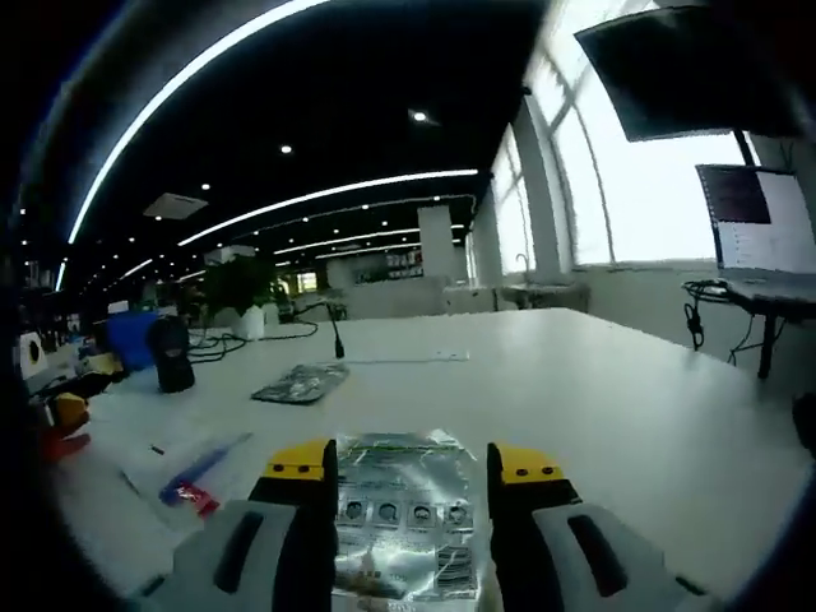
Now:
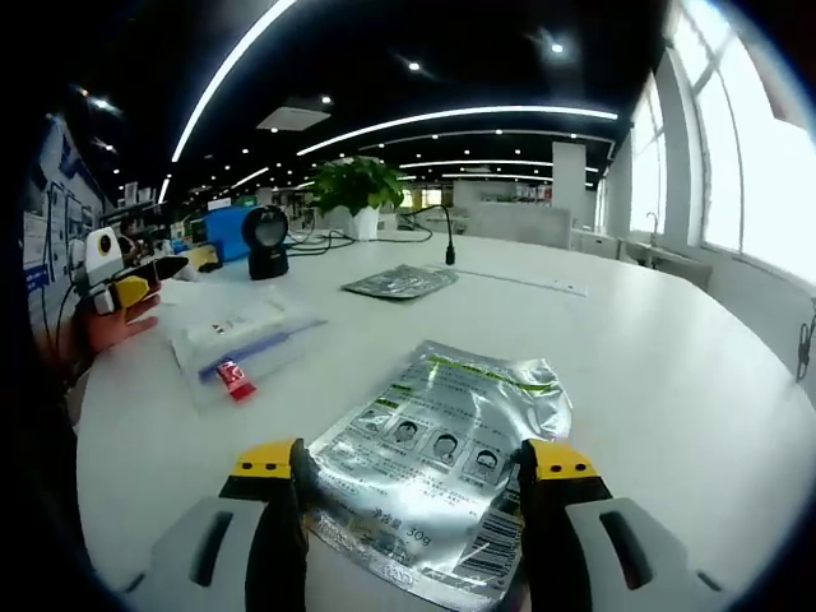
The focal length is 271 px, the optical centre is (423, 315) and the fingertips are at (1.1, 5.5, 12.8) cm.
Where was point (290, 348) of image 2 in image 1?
[231, 464]
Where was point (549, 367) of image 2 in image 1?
[447, 434]
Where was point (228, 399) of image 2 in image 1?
[199, 516]
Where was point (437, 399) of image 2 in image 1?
[368, 479]
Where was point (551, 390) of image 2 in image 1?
[454, 450]
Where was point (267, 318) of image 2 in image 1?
[196, 434]
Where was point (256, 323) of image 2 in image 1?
[190, 441]
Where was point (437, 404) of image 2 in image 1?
[369, 483]
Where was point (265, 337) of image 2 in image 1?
[205, 455]
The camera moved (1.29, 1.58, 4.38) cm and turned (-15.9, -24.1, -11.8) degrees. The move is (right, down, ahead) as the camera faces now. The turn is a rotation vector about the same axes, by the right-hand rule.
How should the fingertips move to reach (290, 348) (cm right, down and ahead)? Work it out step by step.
Match in image 1: (231, 464)
Lens distortion: too large to triangulate
Depth ≈ 19.8 cm
Right of the camera ≈ -10.7 cm
Down from the camera ≈ 2.7 cm
Offset = (right, down, depth) - fingertips = (-10.7, 2.7, 19.8) - (1.1, 5.5, 12.8) = (-11.8, -2.8, 7.0) cm
Would the fingertips close on that exact spot? no
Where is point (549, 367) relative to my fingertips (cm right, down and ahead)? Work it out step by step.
Match in image 1: (447, 434)
Lens distortion: small
With the camera's turn undone = (447, 434) rotated by (15.9, 24.1, 11.8) degrees = (547, 374)
Parallax in y = 374 - 367 = 7 px, too small to triangulate
Depth ≈ 16.2 cm
Right of the camera ≈ 8.3 cm
Down from the camera ≈ 3.5 cm
Offset = (right, down, depth) - fingertips = (8.3, 3.5, 16.2) - (1.1, 5.5, 12.8) = (7.2, -2.0, 3.4) cm
Would the fingertips close on that exact spot? no
